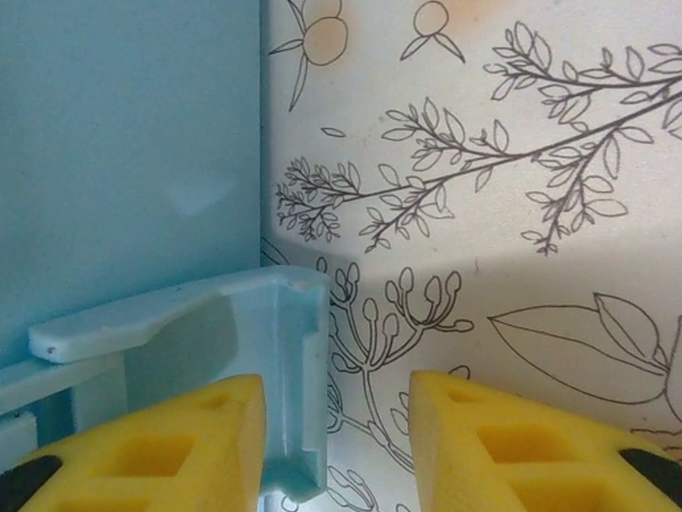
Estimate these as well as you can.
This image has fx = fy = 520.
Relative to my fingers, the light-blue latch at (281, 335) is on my left.
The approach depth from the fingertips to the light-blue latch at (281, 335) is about 1.2 cm.
